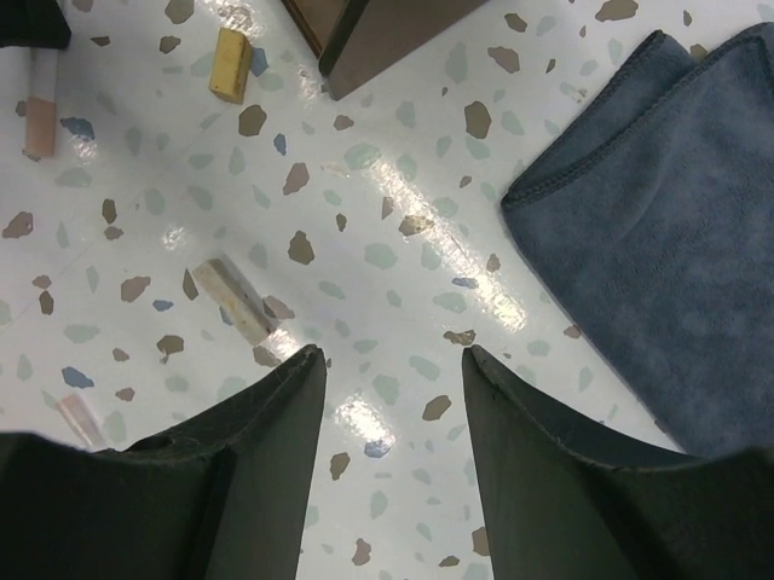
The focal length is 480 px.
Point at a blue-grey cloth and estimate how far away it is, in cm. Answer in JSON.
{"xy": [641, 218], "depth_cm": 27.6}
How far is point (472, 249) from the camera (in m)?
0.287
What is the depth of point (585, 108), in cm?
27.9
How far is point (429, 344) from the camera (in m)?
0.293
